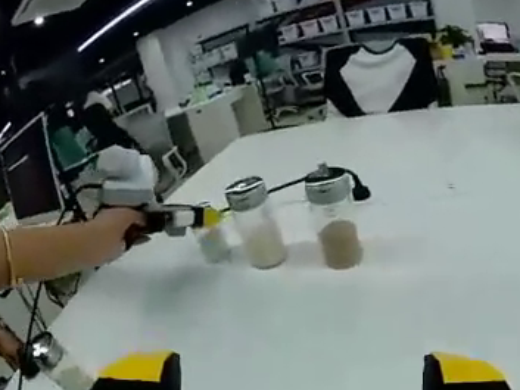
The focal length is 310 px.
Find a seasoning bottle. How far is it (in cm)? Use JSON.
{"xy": [248, 196], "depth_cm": 38.7}
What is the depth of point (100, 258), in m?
0.31
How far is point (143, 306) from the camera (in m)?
0.43
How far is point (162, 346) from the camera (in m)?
0.35
